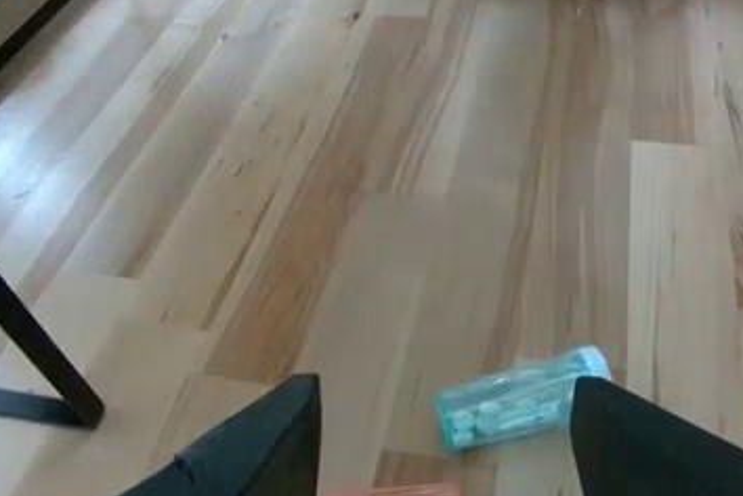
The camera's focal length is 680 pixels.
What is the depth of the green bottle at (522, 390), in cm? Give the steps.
Actual size: about 2.5 cm
Edge pixels: (515, 365), (535, 434)
Size in the image = sqrt((535 - 515)^2 + (434 - 365)^2) = 72 px
Distance from the camera = focal length * actual size / size in the image = 680 * 2.5 / 72 = 23.6 cm
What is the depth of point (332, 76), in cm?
41.1
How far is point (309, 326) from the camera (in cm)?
29.1
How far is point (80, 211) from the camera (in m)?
0.35
